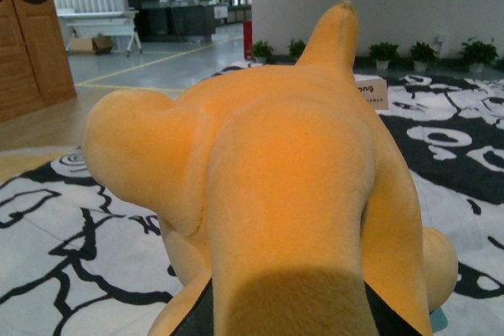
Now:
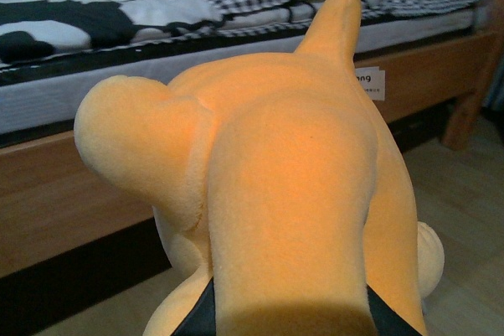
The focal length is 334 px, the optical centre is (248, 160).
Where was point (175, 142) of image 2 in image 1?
moved
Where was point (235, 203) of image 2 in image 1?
moved
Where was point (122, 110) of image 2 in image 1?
moved
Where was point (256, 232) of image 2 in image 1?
moved
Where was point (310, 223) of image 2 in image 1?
moved
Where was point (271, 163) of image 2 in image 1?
moved
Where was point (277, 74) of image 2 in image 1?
moved
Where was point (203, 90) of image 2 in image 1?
moved
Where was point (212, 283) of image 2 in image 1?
on the gripper
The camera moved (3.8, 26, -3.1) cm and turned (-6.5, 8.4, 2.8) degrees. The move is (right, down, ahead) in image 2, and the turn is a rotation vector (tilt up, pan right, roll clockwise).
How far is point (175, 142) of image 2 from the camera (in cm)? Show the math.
Same point in image 1: it moved, so can't triangulate
Depth by eye: about 9.4 cm
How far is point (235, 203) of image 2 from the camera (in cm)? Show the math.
Same point in image 1: it moved, so can't triangulate
Depth by eye: about 7.1 cm
